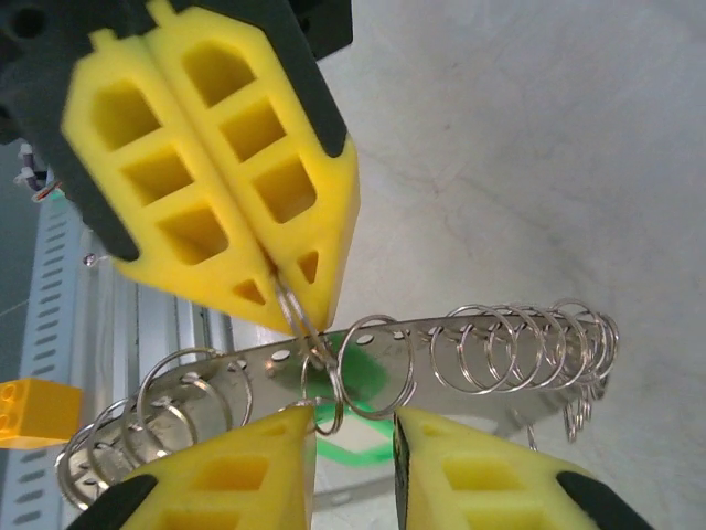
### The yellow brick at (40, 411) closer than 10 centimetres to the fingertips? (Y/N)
N

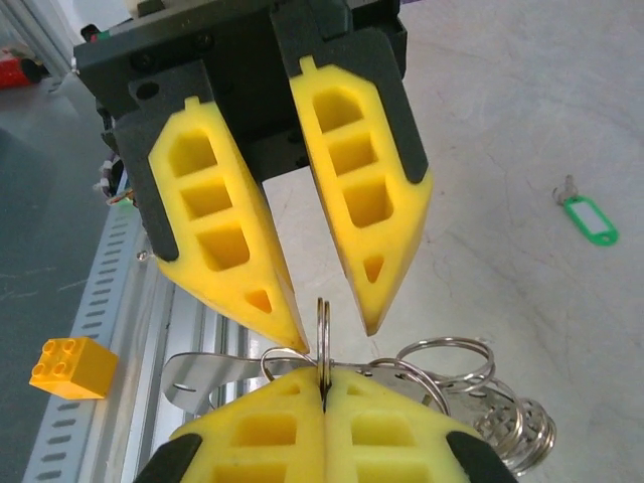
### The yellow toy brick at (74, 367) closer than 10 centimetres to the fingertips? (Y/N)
N

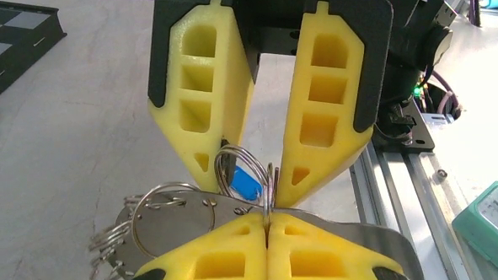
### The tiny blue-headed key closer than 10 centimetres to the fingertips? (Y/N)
N

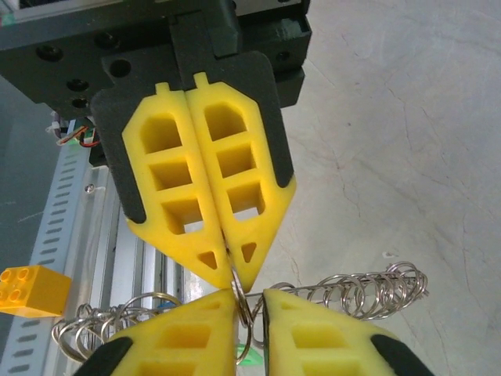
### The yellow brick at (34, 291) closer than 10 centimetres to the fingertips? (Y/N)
N

